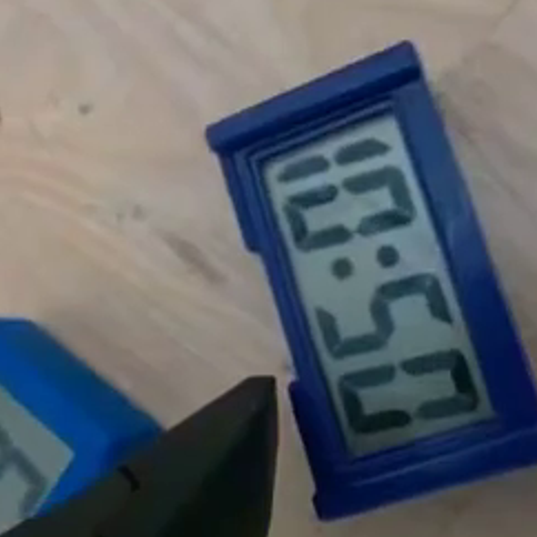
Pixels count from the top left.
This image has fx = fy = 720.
Teleop here, how wide is the blue-framed rectangle at pixel [376, 87] so I can set the jaws? Report lengths in m. -> Around 0.029 m.
Please report the distance between the lens and the blue-framed rectangle at pixel [376, 87]. Report lengths in m. -> Around 0.097 m.
What's the biggest dimension of the blue-framed rectangle at pixel [376, 87]? Report lengths in m. -> Around 0.056 m.
